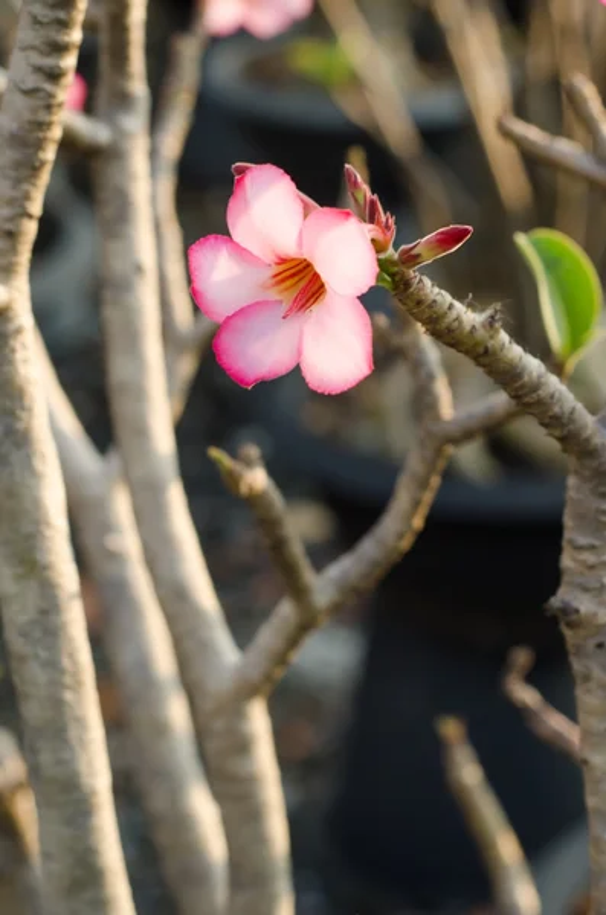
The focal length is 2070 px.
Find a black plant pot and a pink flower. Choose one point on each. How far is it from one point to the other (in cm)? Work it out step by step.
Black plant pot: at (438, 667), depth ≈ 126.6 cm
Pink flower: at (287, 287), depth ≈ 51.0 cm
Offset across the image ≈ 19.1 cm
Depth offset = 126.6 - 51.0 = 75.6 cm
Straight-line distance = √(offset across the image² + depth offset²) = √(19.1² + 75.6²) = 78.0 cm
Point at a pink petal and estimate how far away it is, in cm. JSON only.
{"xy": [336, 345], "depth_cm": 49.5}
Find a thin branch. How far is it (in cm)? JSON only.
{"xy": [385, 529], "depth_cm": 63.2}
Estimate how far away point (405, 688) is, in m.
1.284
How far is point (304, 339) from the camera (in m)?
0.500
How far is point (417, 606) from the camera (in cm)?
122.6
